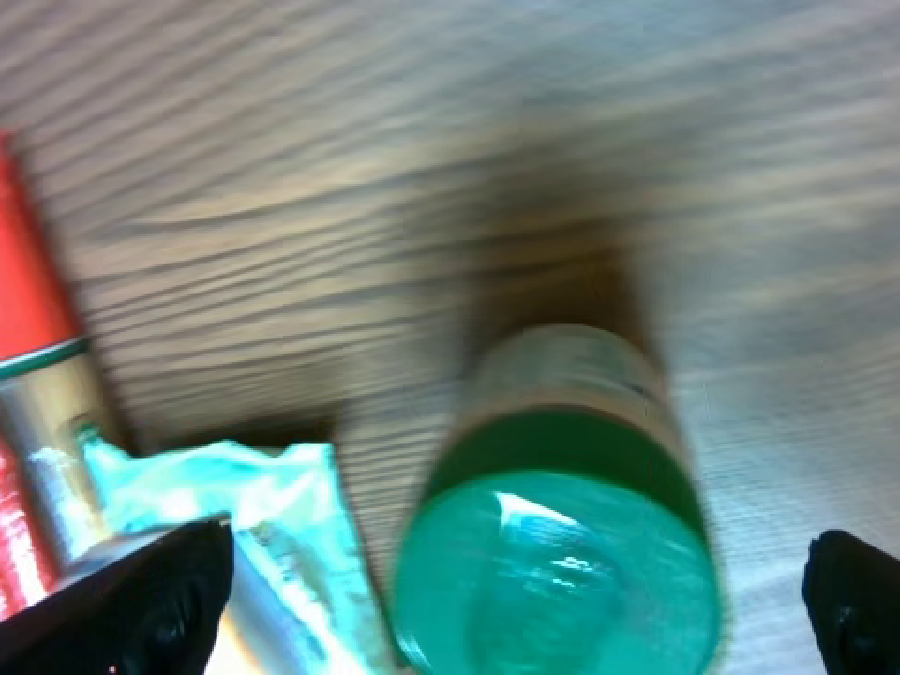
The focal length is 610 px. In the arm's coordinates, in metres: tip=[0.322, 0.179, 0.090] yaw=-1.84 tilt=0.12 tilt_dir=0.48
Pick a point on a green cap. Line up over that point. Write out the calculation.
Green cap: at (557, 544)
Going straight down, the gripper lands at: (519, 540)
Gap right in the picture ≈ 0.006 m
Gap up in the picture ≈ 0.000 m
Picture right, in the arm's axes = (cos(yaw), sin(yaw)) = (cos(-1.84), sin(-1.84)) = (-0.266, -0.964)
Picture up, in the arm's axes = (-sin(yaw), cos(yaw)) = (0.964, -0.266)
Move = gap right × picture right + gap up × picture up = 0.006 × (-0.266, -0.964) + 0.000 × (0.964, -0.266) = (-0.002, -0.006) m
New position = tip + move = (0.322, 0.179) + (-0.002, -0.006) = (0.320, 0.173) m
Distance to move = √((-0.002)² + (-0.006)²) = 0.006 m
Lined up already (within 0.02 m)? 0.006 < 0.02, so yes
